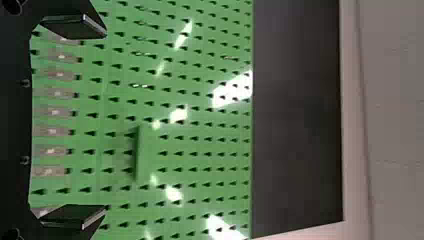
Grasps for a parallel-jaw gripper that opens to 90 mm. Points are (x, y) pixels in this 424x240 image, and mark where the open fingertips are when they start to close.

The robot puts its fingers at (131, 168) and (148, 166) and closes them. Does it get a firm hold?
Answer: Yes

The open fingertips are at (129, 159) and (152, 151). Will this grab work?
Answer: Yes

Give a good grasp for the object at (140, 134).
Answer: [[132, 153], [149, 153]]

